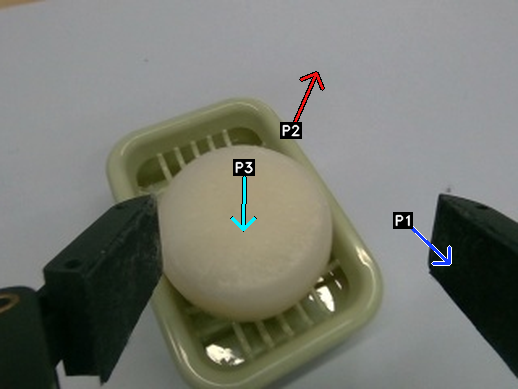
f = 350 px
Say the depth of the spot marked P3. 0.124 metres
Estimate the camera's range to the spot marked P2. 0.236 metres
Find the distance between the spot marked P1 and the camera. 0.089 metres
